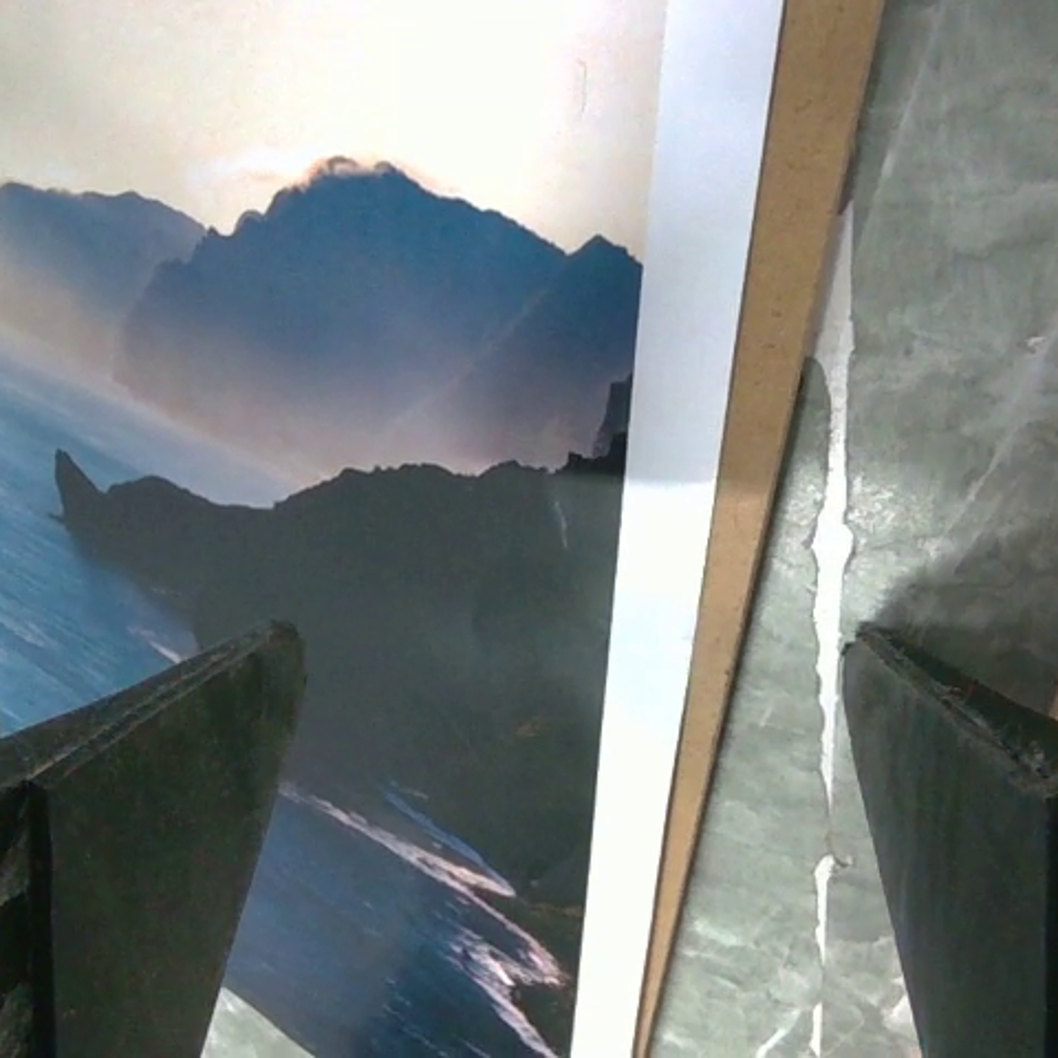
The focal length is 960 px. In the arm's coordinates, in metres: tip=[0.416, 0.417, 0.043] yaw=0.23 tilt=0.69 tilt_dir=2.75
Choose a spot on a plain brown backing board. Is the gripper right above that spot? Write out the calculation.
Plain brown backing board: pixel (796, 265)
Spot straight below the gripper: (654, 577)
Gap right in the image ≈ 0.021 m
Gap up in the image ≈ 0.057 m
Image right, in the arm's axes = (cos(yaw), sin(yaw)) = (cos(0.23), sin(0.23)) = (0.974, 0.228)
Image up, in the arm's axes = (-sin(yaw), cos(yaw)) = (-0.228, 0.974)
Move = gap right × image right + gap up × image up = 0.021 × (0.974, 0.228) + 0.057 × (-0.228, 0.974) = (0.007, 0.060) m
New position = tip + move = (0.416, 0.417) + (0.007, 0.060) = (0.423, 0.477) m
Length of the move = √(0.007² + 0.060²) = 0.060 m
Lined up (within 0.02 m)? 0.060 ≥ 0.02, so no
